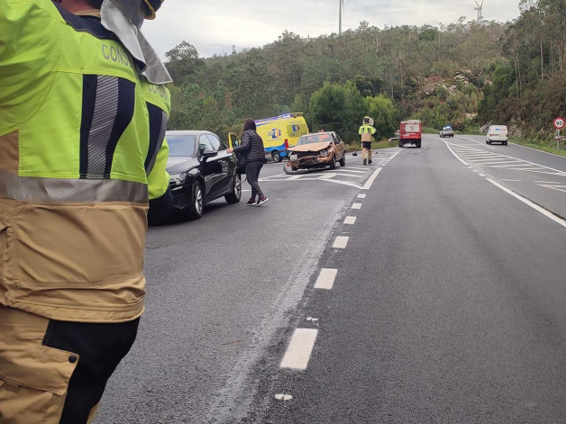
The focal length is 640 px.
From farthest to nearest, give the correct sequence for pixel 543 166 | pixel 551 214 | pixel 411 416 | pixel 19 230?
pixel 543 166 → pixel 551 214 → pixel 411 416 → pixel 19 230

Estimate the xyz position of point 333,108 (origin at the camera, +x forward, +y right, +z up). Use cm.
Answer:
(6043, 486, 985)

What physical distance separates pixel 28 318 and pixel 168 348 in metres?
2.68

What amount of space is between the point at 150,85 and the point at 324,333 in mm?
2967

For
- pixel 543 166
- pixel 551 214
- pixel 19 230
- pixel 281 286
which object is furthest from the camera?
pixel 543 166

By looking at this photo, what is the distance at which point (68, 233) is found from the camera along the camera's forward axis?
189 centimetres

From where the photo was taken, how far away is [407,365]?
4.12 meters

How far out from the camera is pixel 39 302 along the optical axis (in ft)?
6.19

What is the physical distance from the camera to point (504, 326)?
4926 millimetres

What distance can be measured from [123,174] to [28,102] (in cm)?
33

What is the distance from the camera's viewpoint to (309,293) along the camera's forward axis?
6.01m

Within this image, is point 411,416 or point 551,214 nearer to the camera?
point 411,416

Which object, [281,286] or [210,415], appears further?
[281,286]

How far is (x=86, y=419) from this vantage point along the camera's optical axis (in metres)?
2.04

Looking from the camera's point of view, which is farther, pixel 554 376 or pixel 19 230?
pixel 554 376

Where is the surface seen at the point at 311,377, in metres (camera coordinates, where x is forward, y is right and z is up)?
(3.92, 0.18, -1.02)

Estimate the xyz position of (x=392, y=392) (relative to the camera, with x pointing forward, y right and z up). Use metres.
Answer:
(3.68, 0.64, -1.06)

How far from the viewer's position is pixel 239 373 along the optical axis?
13.2 feet

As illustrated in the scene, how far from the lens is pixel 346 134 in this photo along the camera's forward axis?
200ft

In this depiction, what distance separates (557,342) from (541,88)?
6776 centimetres

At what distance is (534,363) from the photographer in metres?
4.12

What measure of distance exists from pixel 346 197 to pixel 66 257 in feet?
42.4

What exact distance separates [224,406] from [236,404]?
0.07 metres
